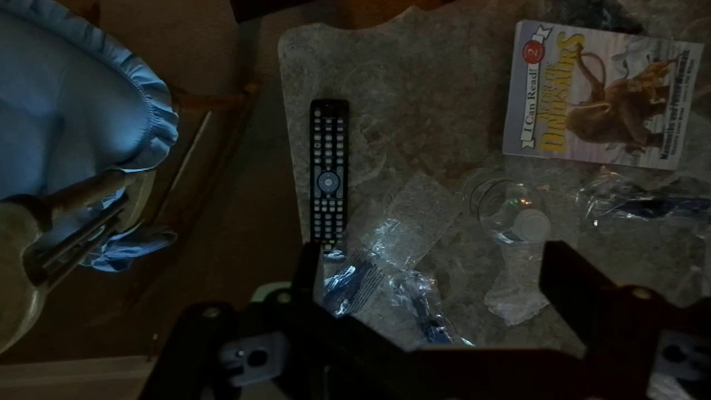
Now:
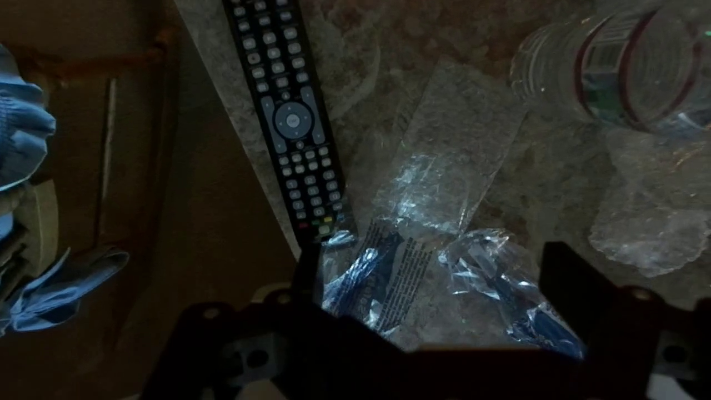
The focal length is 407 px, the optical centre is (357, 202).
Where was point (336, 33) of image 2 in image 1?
[364, 141]
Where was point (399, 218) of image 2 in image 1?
[373, 252]
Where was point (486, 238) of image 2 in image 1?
[420, 277]
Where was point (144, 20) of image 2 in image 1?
[238, 71]
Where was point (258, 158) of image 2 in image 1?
[301, 195]
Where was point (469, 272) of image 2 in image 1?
[404, 296]
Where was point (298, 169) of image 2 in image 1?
[323, 208]
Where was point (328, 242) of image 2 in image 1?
[327, 255]
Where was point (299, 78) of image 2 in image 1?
[338, 161]
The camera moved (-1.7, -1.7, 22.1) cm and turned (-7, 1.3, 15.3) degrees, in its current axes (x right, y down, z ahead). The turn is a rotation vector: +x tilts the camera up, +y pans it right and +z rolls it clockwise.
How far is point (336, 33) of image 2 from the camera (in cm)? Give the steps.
In image 1: (364, 141)
Lens distortion: small
With the camera's turn undone = (364, 141) rotated by (7, -1.3, -15.3) degrees = (331, 91)
Disparity in y = 91 − 33 = 58 px
Pixels from centre = 91 − 202 = -111 px
Depth = (focal length × move down − pixels from centre × move ahead) / disparity = (407 × (-1.7) − (-111) × 22.1) / 58 = (-691.9 − (-2453.1)) / 58 = 1761.2 / 58 = 30.4 cm
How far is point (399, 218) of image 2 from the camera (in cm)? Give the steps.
In image 1: (373, 252)
Lens distortion: small
With the camera's turn undone = (373, 252) rotated by (7, -1.3, -15.3) degrees = (370, 198)
Disparity in x = 370 − 399 = -29 px
Pixels from centre = 370 − 357 = 13 px
Depth = (focal length × move right − pixels from centre × move ahead) / disparity = (407 × (-1.7) − 13 × 22.1) / (-29) = (-691.9 − 287.3) / (-29) = -979.2 / (-29) = 33.8 cm
